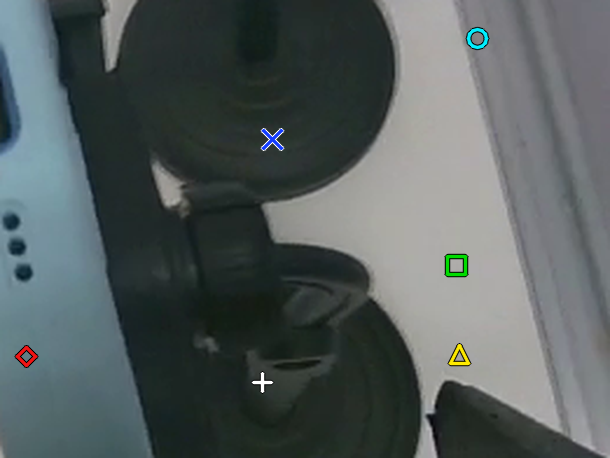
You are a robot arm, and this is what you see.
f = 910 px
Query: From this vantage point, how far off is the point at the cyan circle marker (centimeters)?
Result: 40.4
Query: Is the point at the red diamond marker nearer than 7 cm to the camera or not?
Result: Nope
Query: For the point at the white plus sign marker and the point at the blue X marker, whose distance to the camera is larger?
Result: point at the blue X marker
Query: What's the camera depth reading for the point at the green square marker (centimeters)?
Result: 36.2
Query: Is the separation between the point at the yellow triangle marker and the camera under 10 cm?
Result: Nope
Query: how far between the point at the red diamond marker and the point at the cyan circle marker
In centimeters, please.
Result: 32.3
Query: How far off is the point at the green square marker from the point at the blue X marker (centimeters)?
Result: 8.6
